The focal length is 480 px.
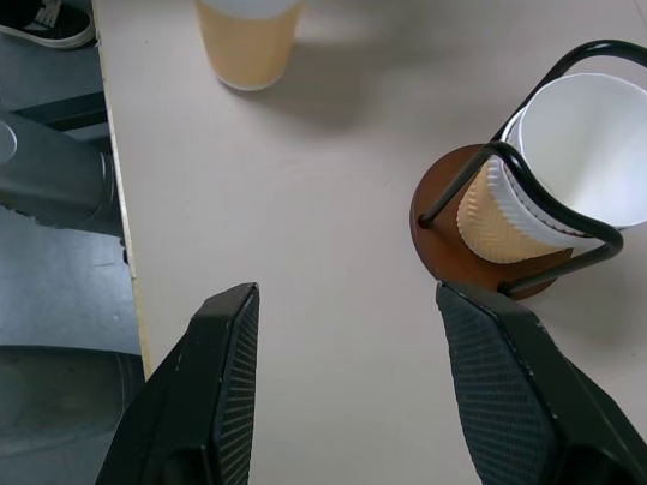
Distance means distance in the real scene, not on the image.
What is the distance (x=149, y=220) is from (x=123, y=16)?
15.6 cm

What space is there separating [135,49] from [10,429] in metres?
0.334

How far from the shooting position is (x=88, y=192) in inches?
19.90

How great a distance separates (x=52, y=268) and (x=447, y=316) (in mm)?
1232

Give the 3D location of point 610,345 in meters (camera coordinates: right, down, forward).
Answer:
(0.185, 0.066, 0.314)

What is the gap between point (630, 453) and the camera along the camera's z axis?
6.2cm

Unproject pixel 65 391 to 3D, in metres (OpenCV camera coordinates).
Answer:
(-0.239, 0.139, 0.424)

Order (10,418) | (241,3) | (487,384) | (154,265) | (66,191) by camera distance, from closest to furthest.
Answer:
(487,384)
(241,3)
(154,265)
(10,418)
(66,191)

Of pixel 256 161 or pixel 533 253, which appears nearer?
pixel 533 253

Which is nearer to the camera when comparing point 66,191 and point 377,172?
point 377,172

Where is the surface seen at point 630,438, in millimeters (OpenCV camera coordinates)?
(41, 26, 64)

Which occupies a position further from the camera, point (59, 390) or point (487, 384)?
point (59, 390)

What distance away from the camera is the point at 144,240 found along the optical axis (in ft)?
0.986

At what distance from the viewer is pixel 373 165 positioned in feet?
1.080

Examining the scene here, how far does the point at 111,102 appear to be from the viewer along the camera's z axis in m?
0.320

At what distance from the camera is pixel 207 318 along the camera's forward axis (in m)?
0.078

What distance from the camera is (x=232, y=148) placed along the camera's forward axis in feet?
1.052

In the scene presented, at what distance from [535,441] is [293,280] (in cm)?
24.5

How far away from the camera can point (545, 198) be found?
0.653 feet

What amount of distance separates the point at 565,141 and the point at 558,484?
8.09 inches

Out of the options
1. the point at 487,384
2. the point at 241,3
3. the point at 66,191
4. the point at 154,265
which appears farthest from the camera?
the point at 66,191

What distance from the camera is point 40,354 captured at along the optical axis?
1.388 ft
